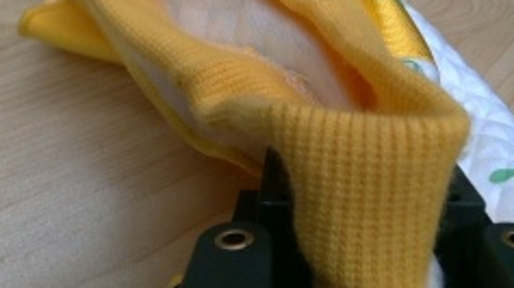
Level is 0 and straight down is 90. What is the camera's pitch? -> 58°
